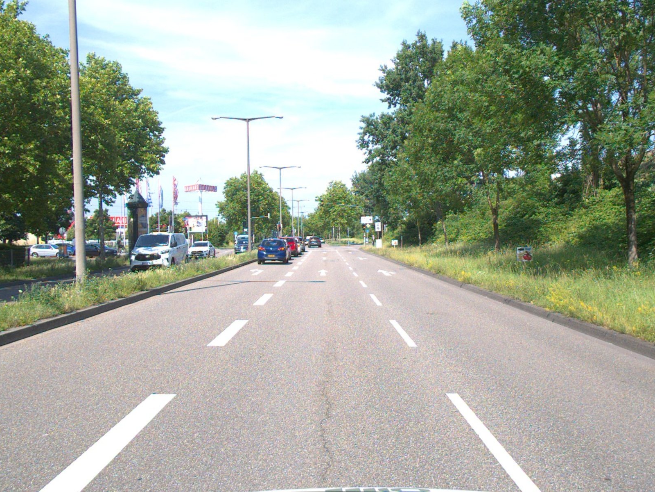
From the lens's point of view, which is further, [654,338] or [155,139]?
[155,139]

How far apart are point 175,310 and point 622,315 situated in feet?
29.3

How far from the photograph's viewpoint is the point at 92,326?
38.3 ft

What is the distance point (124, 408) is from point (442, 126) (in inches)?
1033

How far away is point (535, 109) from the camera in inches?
718

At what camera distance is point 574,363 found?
8335 mm

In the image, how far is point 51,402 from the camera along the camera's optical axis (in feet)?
20.6

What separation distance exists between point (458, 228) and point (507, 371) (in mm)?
47486

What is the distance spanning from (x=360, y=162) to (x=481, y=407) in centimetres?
6475

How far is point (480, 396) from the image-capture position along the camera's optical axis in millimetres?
6573

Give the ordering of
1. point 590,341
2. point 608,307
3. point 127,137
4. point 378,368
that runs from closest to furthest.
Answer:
point 378,368, point 590,341, point 608,307, point 127,137

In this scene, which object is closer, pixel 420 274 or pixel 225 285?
pixel 225 285

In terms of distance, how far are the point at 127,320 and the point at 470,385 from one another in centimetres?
775

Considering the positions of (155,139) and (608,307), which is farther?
(155,139)

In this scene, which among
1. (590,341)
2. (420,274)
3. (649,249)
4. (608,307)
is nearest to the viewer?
(590,341)

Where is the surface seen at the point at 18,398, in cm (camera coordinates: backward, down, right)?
(-648, 141, -300)

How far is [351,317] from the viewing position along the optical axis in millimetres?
13303

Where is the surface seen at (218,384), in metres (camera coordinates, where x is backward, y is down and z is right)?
(-7.18, 1.43, -1.17)

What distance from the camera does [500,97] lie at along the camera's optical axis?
771 inches

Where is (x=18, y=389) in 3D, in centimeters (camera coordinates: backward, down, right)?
(-691, 141, -319)

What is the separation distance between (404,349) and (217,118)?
42085 millimetres

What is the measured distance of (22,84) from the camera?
87.6 feet

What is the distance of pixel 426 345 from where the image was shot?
32.2ft
